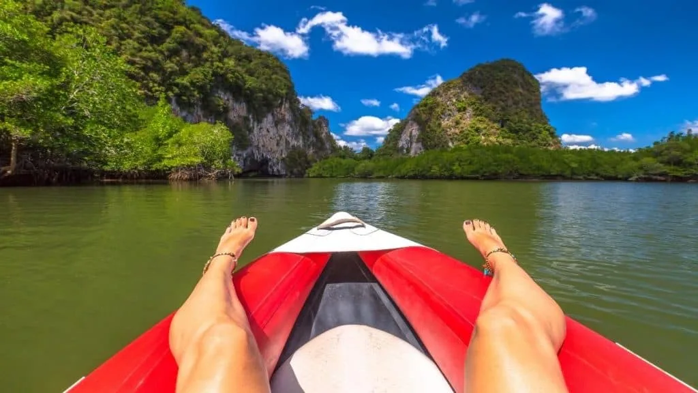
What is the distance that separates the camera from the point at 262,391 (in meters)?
0.94

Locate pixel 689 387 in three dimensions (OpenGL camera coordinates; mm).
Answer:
(992, -557, -965)

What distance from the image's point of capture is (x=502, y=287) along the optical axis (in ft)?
4.67

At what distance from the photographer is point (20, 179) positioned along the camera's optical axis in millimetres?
16906

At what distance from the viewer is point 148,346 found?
1.23m

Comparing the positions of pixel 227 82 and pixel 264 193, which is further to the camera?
pixel 227 82

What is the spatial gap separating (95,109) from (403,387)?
2019 centimetres

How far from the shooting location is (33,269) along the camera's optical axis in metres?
3.65

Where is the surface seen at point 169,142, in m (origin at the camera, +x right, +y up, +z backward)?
(-15.64, 4.66, -28.84)

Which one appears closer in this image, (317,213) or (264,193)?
(317,213)

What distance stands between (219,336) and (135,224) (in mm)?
6895

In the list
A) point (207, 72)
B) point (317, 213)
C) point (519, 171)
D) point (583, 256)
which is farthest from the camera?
point (519, 171)

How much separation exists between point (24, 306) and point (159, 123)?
29956 millimetres

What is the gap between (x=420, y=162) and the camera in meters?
66.6

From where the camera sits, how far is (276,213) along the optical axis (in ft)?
30.8

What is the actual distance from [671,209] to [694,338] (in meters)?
12.0

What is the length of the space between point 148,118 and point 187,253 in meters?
30.5

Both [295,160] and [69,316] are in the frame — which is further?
[295,160]

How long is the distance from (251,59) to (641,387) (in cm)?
7412

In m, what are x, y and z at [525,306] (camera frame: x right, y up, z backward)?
(0.64, -0.40, -1.21)

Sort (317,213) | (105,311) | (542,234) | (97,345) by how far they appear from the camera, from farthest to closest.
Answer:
(317,213) → (542,234) → (105,311) → (97,345)

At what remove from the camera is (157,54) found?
38625 mm

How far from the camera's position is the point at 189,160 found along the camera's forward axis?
93.3ft
